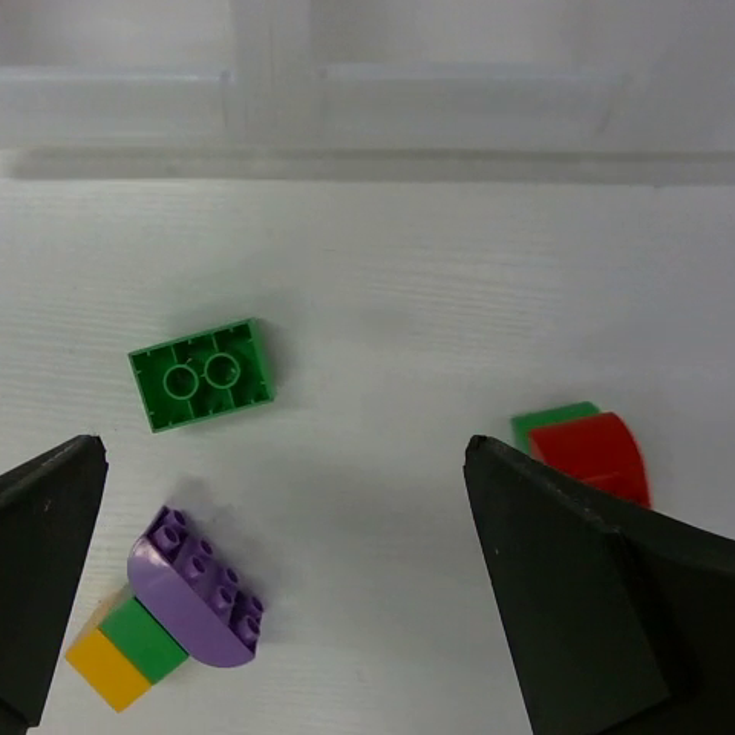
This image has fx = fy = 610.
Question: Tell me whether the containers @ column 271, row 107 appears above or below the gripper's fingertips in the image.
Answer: In the image, the containers @ column 271, row 107 is above the gripper's fingertips.

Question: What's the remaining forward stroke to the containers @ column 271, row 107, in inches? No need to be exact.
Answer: Estimated 4 inches.

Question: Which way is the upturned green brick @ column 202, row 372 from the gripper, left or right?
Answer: Left, I think.

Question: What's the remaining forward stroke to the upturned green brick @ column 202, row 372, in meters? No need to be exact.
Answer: 0.06 meters more.

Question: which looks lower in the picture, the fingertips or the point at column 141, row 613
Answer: The point at column 141, row 613 is lower in the picture.

